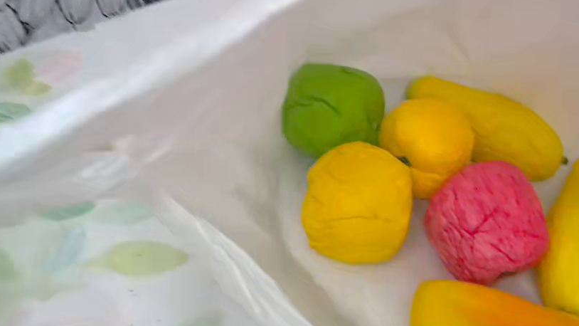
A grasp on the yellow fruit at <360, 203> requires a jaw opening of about 0.063 meters.
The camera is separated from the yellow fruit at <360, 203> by 0.278 meters.
